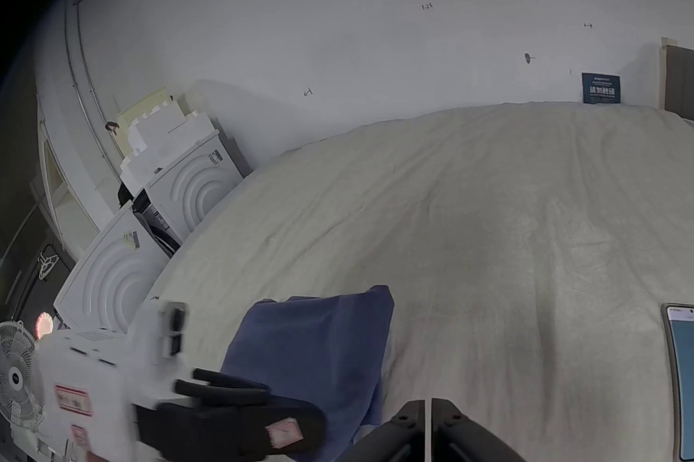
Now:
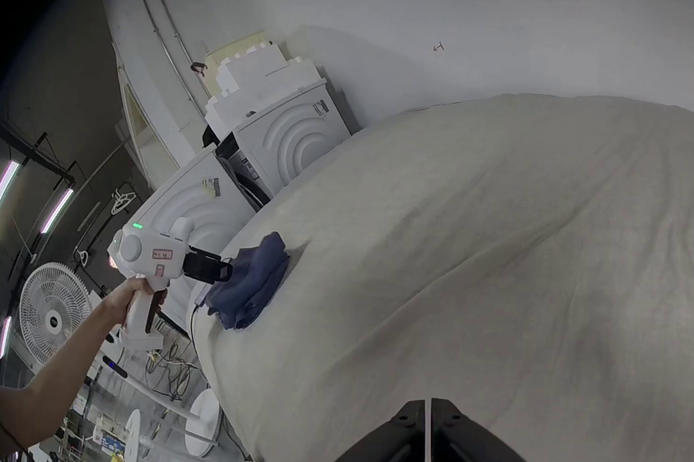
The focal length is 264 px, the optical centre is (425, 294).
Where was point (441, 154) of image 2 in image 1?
[297, 189]
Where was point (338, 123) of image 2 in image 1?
[232, 169]
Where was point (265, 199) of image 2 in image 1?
[176, 246]
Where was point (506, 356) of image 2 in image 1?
[304, 295]
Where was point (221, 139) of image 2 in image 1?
[134, 195]
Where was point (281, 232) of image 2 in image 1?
[192, 273]
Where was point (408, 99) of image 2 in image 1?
[288, 141]
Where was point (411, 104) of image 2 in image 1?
[290, 145]
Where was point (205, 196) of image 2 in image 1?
[127, 249]
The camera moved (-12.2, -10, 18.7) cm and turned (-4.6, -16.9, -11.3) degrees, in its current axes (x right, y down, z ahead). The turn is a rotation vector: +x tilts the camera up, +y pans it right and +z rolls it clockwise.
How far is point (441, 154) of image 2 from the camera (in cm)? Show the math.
Match in image 1: (297, 189)
Lens distortion: too large to triangulate
Depth ≈ 50.2 cm
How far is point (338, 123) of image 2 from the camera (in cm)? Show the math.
Match in image 1: (232, 169)
Lens distortion: too large to triangulate
Depth ≈ 113.5 cm
